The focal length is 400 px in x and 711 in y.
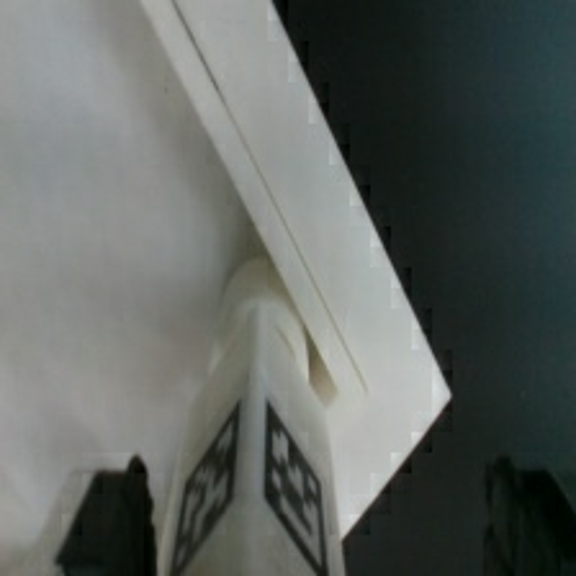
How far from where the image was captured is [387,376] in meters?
0.136

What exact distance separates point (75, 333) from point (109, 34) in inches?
2.57

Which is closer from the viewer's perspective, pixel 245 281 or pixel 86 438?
pixel 245 281

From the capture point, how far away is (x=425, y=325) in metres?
0.164

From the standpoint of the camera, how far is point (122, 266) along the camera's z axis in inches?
6.05

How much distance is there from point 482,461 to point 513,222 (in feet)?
0.196

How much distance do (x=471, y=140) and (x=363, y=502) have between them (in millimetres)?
85

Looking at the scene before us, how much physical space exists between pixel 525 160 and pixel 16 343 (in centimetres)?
19.9

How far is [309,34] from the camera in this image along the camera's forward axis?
0.142 meters

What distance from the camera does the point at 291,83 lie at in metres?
0.118

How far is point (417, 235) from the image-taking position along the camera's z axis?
157 mm

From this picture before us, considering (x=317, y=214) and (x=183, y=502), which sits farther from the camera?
(x=317, y=214)

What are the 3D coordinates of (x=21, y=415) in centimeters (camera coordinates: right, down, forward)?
(-10.9, 3.0, 16.4)

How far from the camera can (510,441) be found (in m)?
0.175

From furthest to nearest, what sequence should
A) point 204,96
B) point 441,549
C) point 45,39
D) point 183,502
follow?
point 441,549
point 45,39
point 204,96
point 183,502

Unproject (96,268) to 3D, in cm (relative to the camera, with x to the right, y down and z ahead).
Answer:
(-7.4, -0.3, 15.4)

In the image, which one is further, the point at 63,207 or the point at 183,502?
the point at 63,207

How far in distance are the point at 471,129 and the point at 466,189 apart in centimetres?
1.2

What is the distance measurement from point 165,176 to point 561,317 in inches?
6.27

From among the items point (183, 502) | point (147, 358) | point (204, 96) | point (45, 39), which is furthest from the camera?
point (147, 358)

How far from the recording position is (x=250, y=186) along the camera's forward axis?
123 mm

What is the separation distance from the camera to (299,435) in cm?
9.0

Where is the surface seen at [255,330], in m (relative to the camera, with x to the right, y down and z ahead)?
(-0.009, 0.007, 0.101)
